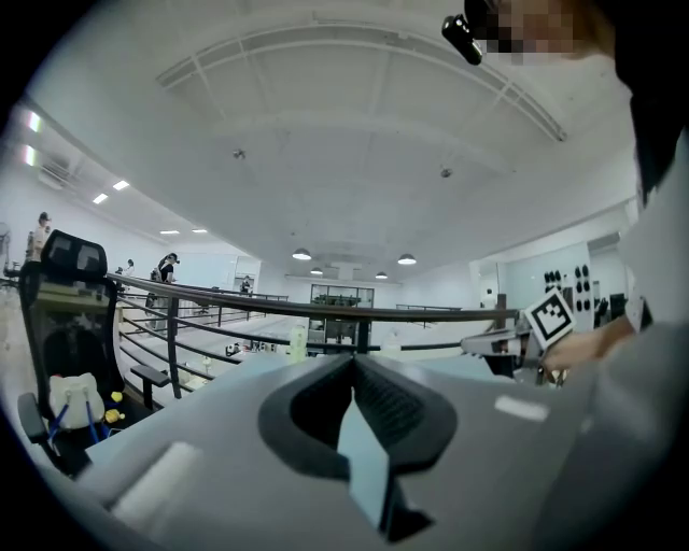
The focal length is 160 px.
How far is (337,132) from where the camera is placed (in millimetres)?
2163

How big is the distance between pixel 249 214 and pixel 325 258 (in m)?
4.342

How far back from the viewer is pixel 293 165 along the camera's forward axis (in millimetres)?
2852

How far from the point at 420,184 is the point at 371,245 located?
11.531ft

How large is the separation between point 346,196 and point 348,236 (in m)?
2.149

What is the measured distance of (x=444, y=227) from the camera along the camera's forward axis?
15.005 ft

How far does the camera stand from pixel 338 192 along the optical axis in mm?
3715

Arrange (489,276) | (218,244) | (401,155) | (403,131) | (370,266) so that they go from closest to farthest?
(403,131)
(401,155)
(489,276)
(218,244)
(370,266)

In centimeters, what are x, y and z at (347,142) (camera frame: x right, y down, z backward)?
(-1.4, -231.3, -235.6)

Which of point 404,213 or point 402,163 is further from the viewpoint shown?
point 404,213

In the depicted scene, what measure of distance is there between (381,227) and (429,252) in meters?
2.104

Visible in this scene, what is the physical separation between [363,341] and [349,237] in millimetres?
5417

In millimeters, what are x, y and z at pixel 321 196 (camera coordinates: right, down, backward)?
(-682, -2034, -3889)

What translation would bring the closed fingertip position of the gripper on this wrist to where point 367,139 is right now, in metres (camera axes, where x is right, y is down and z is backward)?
(0.323, -2.357, -2.149)

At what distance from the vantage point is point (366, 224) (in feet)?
16.641

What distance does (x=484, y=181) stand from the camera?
2.571m

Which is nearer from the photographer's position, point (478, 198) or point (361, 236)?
point (478, 198)

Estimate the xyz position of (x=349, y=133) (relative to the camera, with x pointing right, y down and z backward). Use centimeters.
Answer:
(2.2, -233.7, -217.6)

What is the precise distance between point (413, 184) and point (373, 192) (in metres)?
0.964

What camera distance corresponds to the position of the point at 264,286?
6.132 meters

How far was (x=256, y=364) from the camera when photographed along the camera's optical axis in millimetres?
581

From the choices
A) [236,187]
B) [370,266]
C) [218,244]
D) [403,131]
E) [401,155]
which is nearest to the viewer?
[403,131]

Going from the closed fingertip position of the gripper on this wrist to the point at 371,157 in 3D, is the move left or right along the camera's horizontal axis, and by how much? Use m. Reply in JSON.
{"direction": "right", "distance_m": 0.441}

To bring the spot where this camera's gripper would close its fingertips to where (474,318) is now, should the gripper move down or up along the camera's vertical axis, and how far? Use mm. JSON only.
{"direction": "down", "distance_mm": 245}

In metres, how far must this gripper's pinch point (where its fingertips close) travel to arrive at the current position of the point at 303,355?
0.543

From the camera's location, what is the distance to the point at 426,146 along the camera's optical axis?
220.3cm

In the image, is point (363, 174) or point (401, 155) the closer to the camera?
point (401, 155)
